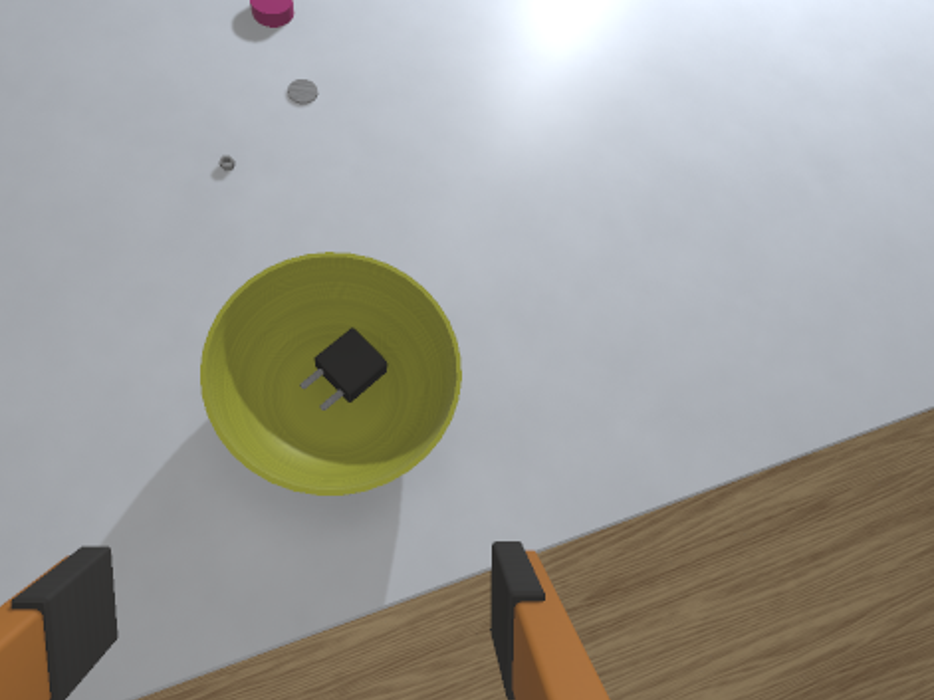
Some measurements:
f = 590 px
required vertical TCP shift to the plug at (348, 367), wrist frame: 9 mm up
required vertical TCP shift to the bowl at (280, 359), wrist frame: 12 mm up
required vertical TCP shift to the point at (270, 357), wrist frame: 13 mm up
